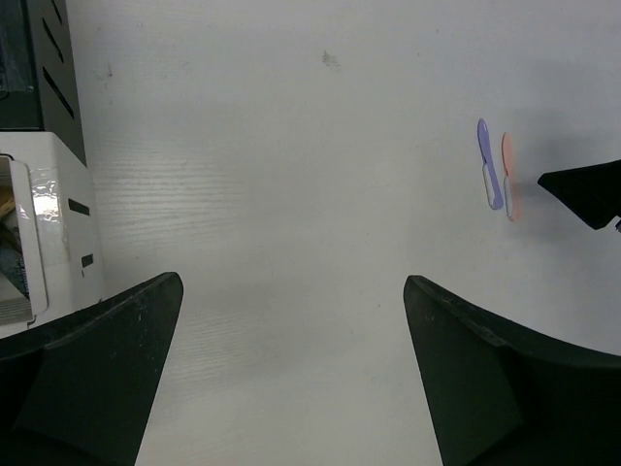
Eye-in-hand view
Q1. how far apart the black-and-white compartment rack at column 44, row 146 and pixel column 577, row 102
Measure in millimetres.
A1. Approximately 590mm.

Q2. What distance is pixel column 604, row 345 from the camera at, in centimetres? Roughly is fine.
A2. I'd say 52cm.

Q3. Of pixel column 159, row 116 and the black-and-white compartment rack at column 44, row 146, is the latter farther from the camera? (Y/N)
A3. N.

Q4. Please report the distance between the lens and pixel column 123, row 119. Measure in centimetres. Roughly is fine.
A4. Roughly 29cm from the viewpoint.

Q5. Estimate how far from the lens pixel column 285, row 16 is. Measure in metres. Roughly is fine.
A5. It's 0.34m away.

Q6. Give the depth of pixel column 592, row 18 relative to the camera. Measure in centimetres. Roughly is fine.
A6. It's about 50cm away.

